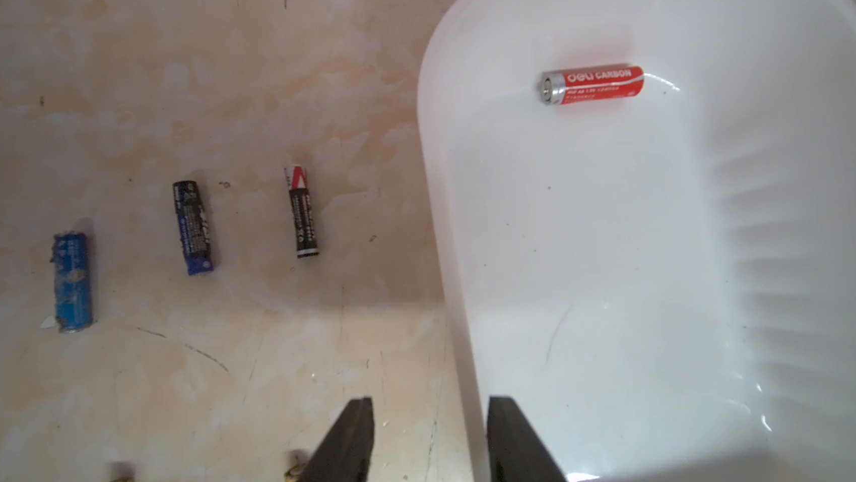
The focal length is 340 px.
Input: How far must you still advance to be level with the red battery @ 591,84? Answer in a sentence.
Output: I'd say 4.6 inches.
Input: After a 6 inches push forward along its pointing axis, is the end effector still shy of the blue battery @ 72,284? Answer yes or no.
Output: no
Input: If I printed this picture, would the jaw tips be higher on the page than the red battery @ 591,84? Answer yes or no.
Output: No.
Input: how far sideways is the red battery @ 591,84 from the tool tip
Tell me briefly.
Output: Close to 3.2 inches to the right.
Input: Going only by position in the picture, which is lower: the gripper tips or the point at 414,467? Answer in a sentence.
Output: The point at 414,467 is lower in the picture.
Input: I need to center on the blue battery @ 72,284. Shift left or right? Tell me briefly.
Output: Hmm, left.
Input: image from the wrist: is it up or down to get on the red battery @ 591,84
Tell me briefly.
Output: Direction: up.
